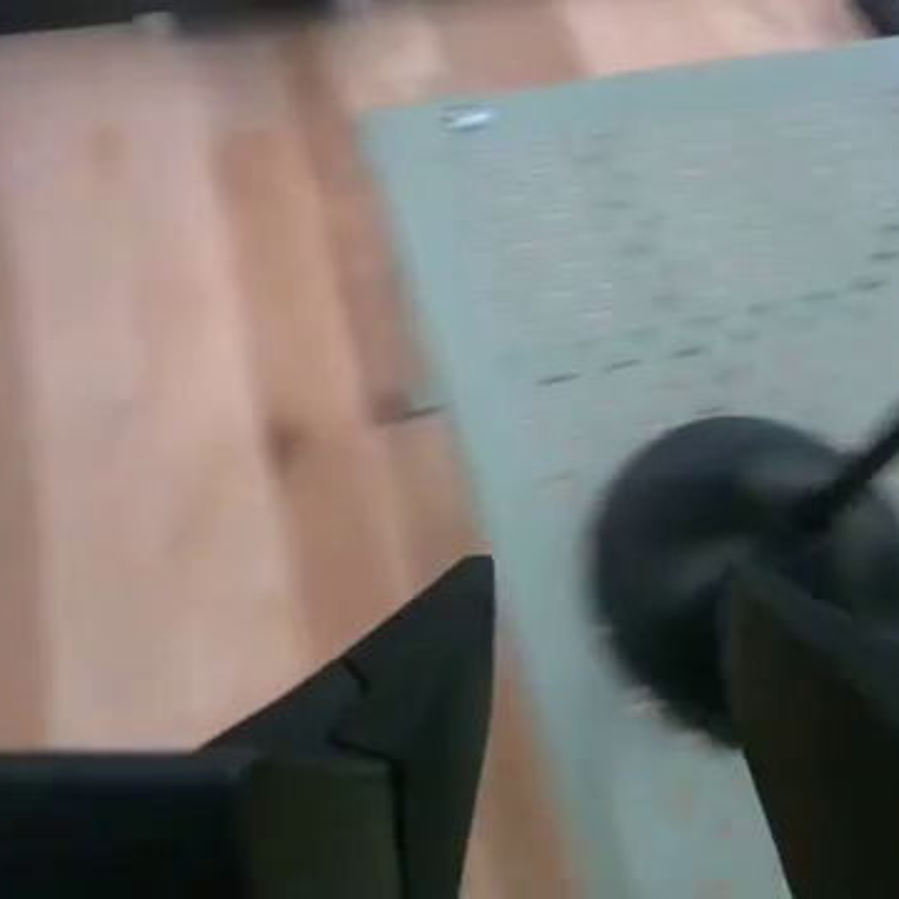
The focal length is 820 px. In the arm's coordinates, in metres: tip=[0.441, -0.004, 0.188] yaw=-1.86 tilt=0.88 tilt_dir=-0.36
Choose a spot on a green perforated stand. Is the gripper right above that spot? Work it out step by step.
Green perforated stand: at (735, 225)
Going straight down, the gripper lands at: (571, 683)
Error right in the picture: about 0.045 m
Error up in the picture: about 0.118 m
Picture right, in the arm's axes = (cos(yaw), sin(yaw)) = (cos(-1.86), sin(-1.86)) = (-0.285, -0.958)
Picture up, in the arm's axes = (-sin(yaw), cos(yaw)) = (0.958, -0.285)
Move = error right * picture right + error up * picture up = 0.045 * (-0.285, -0.958) + 0.118 * (0.958, -0.285) = (0.100, -0.077) m
Goal = tip + move = (0.441, -0.004) + (0.100, -0.077) = (0.541, -0.081) m
Length of the move = sqrt(0.100^2 + (-0.077)^2) = 0.126 m
Lined up (within 0.02 m)? 0.126 >= 0.02, so no
